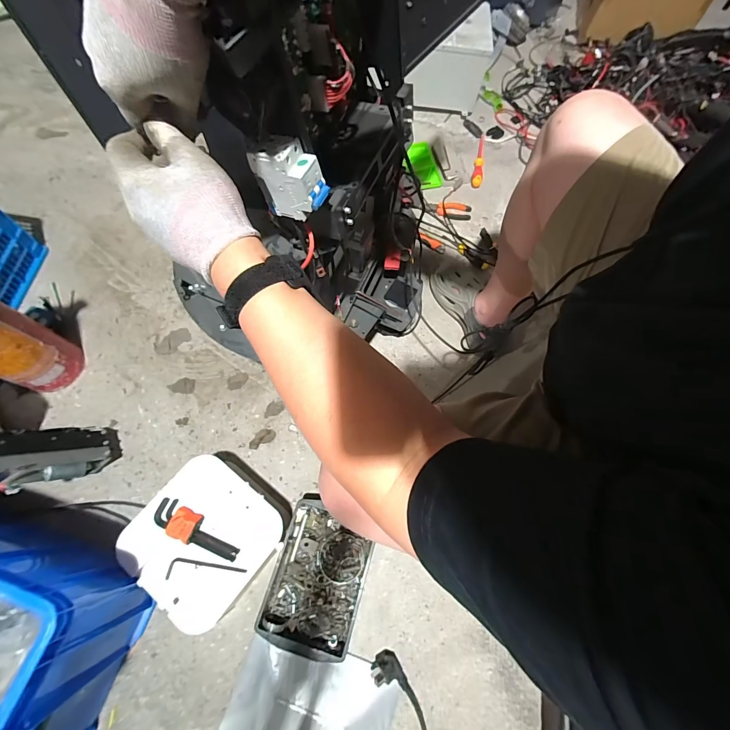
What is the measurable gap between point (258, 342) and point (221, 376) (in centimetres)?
67.6

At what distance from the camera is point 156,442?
821 millimetres

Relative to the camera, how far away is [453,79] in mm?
1254

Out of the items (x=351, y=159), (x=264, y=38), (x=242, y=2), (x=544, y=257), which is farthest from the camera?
(x=544, y=257)

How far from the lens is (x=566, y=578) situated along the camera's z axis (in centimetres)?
15.4

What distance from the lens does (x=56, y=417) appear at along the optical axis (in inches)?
32.51

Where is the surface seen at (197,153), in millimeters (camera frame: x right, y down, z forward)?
(-136, -172, 286)

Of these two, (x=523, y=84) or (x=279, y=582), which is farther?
(x=523, y=84)

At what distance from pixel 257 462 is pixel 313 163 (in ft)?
2.13

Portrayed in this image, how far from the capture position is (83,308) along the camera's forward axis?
92.2 cm

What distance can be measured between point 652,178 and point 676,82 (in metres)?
1.21

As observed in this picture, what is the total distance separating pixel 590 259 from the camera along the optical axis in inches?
19.85

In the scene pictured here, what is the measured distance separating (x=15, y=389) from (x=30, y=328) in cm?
20.5

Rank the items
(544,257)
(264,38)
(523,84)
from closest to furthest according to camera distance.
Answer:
1. (264,38)
2. (544,257)
3. (523,84)

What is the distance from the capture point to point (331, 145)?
1.690 feet

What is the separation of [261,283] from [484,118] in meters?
1.34

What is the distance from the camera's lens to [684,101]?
3.803 feet

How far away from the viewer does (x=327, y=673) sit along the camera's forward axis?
671mm

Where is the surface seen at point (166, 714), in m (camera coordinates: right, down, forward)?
(-0.367, 0.646, 0.651)

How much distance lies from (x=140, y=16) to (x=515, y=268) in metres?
0.64

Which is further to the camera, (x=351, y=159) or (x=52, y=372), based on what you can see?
(x=52, y=372)

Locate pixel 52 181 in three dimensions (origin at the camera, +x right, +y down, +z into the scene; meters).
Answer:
(-0.946, -0.556, 1.064)
